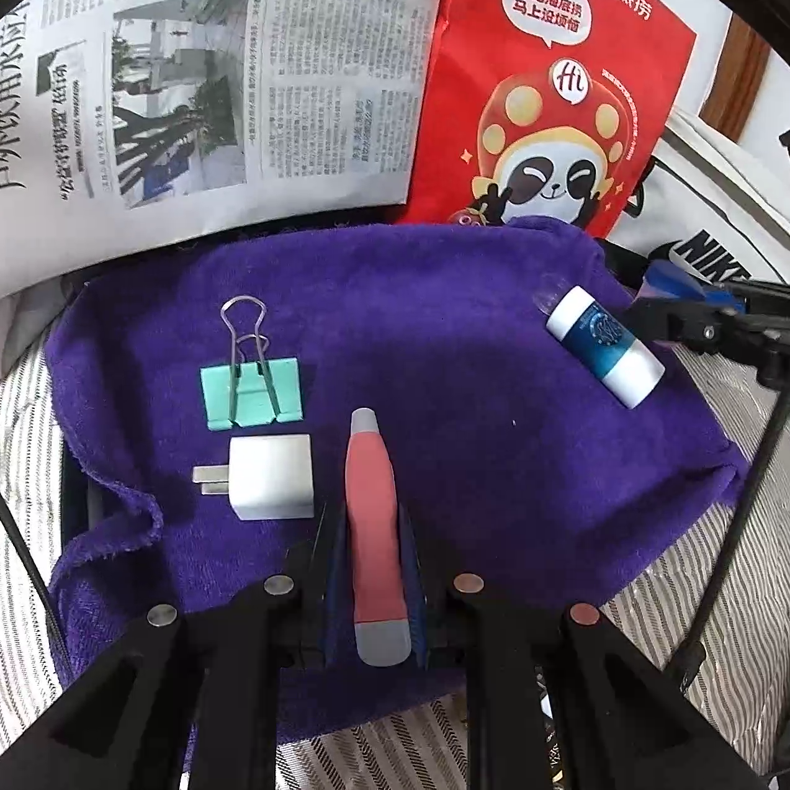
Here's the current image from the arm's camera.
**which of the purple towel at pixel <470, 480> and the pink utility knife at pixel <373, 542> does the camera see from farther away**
the purple towel

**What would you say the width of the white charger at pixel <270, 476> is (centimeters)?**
roughly 3 centimeters

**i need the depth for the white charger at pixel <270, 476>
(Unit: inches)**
It's roughly 5 inches from the lens.

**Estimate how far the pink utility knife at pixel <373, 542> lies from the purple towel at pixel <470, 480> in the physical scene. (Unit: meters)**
Around 0.06 meters, point to point.

